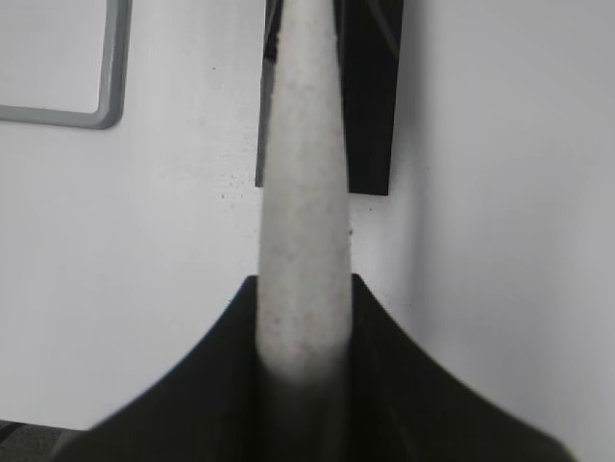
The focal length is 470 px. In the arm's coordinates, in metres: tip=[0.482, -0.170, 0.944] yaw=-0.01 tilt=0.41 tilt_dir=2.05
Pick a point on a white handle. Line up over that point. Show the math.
White handle: pixel (303, 232)
Going straight down, the gripper lands at: (304, 312)
Error right in the picture ≈ 0.007 m
Error up in the picture ≈ 0.024 m
Picture right, in the arm's axes = (cos(yaw), sin(yaw)) = (cos(-0.01), sin(-0.01)) = (1.000, -0.010)
Picture up, in the arm's axes = (-sin(yaw), cos(yaw)) = (0.010, 1.000)
Move = error right × picture right + error up × picture up = 0.007 × (1.000, -0.010) + 0.024 × (0.010, 1.000) = (0.007, 0.024) m
Goal = tip + move = (0.482, -0.170) + (0.007, 0.024) = (0.489, -0.146) m
Distance to move = √(0.007² + 0.024²) = 0.025 m
Already lined up (within 0.02 m)? 0.025 ≥ 0.02, so no
